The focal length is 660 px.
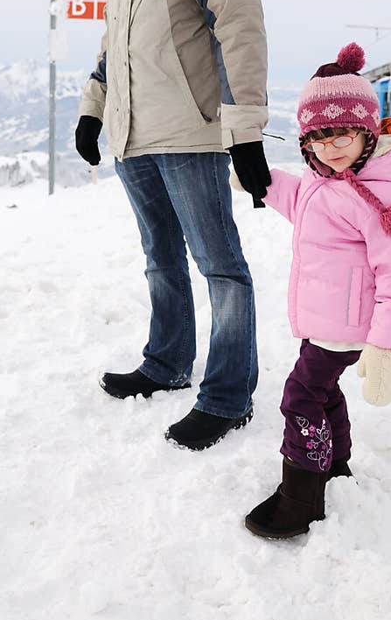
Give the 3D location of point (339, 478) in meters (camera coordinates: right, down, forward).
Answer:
(0.48, 0.55, 2.27)

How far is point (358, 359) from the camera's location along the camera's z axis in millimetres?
2160

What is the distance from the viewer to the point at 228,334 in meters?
2.68

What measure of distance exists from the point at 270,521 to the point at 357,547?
259 millimetres

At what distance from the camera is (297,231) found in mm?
2097

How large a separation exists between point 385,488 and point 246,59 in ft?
5.16

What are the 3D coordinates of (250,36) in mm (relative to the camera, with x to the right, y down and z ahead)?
(199, -985, 2313)

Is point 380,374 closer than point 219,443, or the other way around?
point 380,374

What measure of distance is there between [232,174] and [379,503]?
121 cm

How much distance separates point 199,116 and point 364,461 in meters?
1.41

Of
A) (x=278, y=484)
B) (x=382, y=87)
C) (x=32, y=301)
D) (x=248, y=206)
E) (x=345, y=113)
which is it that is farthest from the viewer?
(x=382, y=87)

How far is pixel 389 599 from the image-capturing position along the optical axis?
1838 millimetres

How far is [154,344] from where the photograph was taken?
120 inches

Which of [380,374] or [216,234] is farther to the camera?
[216,234]

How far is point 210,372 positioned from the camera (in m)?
2.70

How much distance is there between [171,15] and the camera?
2.44 m

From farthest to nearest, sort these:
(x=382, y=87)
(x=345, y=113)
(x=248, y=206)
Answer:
(x=382, y=87) → (x=248, y=206) → (x=345, y=113)

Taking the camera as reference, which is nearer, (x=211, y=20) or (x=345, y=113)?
(x=345, y=113)

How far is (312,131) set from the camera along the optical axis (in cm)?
195

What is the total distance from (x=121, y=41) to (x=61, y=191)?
8290 millimetres

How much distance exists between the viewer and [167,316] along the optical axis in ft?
9.92

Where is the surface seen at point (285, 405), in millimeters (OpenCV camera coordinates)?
(283, 295, 2134)

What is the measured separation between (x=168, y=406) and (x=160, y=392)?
0.45 feet
